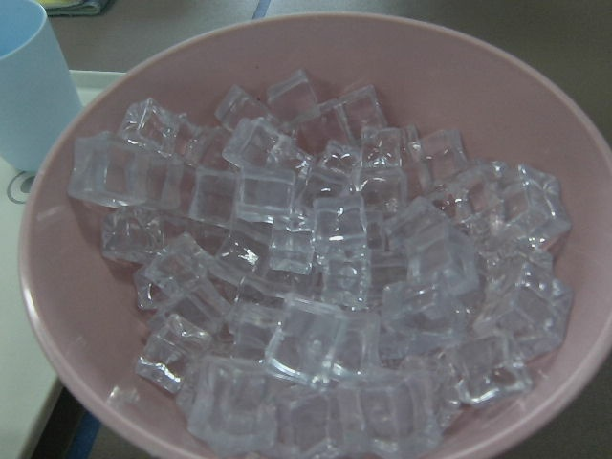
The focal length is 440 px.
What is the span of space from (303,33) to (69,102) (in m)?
0.15

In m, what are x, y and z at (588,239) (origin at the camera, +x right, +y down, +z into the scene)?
(0.109, 0.003, 0.171)

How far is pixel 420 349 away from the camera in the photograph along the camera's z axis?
17.2 centimetres

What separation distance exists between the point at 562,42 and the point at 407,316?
0.31 metres

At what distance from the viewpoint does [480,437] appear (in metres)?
0.12

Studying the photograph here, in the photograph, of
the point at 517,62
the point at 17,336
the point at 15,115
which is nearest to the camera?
the point at 517,62

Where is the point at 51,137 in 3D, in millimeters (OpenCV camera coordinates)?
(-158, -59, 274)

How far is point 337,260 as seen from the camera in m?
0.19

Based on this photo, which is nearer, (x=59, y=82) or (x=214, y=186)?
(x=214, y=186)

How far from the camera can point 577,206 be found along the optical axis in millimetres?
178

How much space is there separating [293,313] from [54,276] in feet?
0.28

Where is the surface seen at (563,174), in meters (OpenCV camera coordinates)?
(0.108, -0.024, 0.186)

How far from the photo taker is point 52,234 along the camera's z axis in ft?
0.53

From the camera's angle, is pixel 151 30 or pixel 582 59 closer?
pixel 582 59

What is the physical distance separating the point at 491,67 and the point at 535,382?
0.14 metres

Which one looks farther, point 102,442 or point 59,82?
point 59,82

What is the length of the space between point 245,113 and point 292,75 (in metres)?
0.03

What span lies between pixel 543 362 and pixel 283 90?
0.17 metres

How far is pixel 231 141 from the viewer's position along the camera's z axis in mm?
214

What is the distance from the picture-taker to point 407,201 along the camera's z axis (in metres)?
0.21

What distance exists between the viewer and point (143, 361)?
162 millimetres

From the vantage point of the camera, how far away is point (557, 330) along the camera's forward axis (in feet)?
0.52

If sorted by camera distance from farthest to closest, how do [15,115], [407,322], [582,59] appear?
1. [582,59]
2. [15,115]
3. [407,322]
